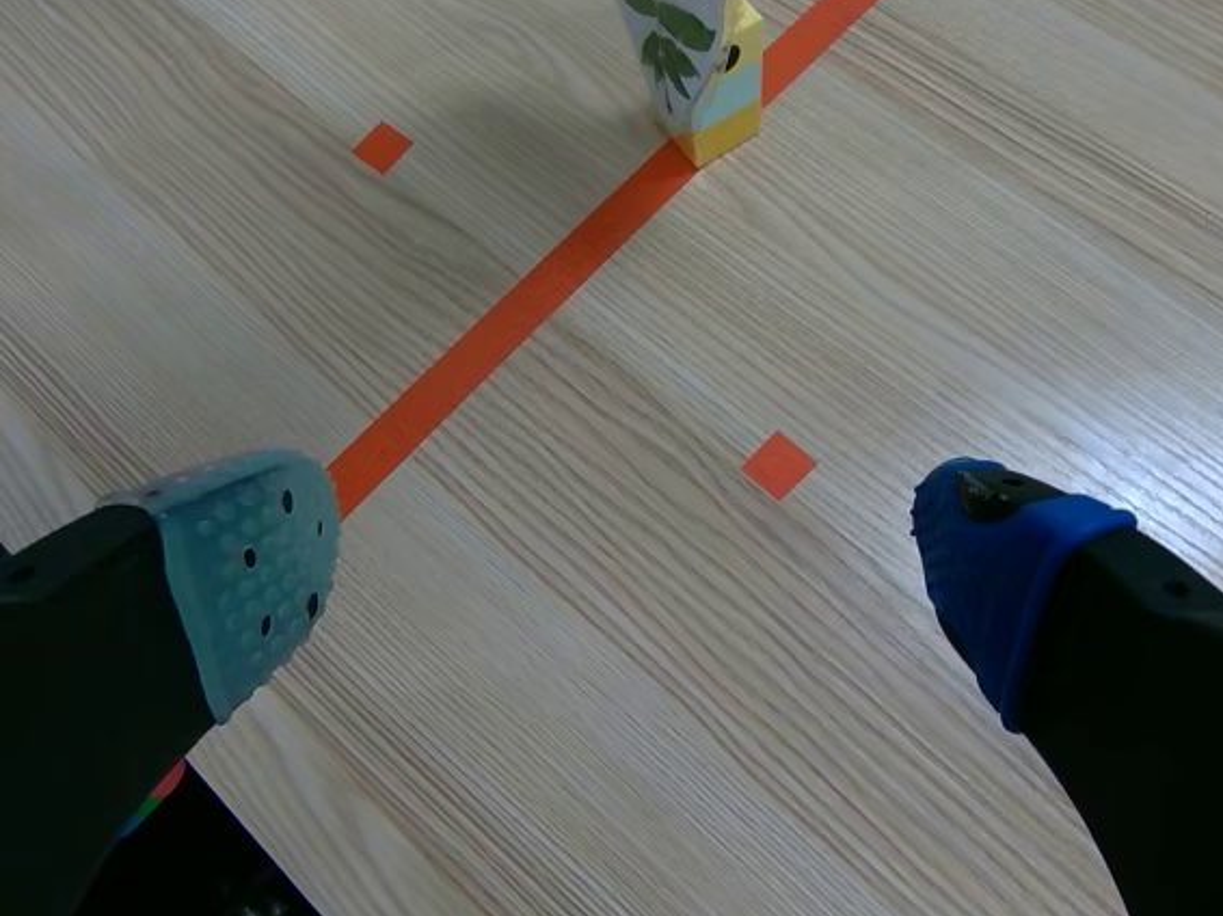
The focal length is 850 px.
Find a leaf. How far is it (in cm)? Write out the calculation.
Location: (683, 27)
Edge pixels: (657, 6), (710, 47)
Size in pixels = √((710 − 657)² + (47 − 6)²) = 67 px
True size ≈ 2.2 cm
Distance from the camera = focal length × true size ÷ size in pixels = 850 × 2.2 ÷ 67 = 27.9 cm
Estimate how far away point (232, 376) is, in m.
0.324
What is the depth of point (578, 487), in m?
0.306
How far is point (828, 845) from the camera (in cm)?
26.6
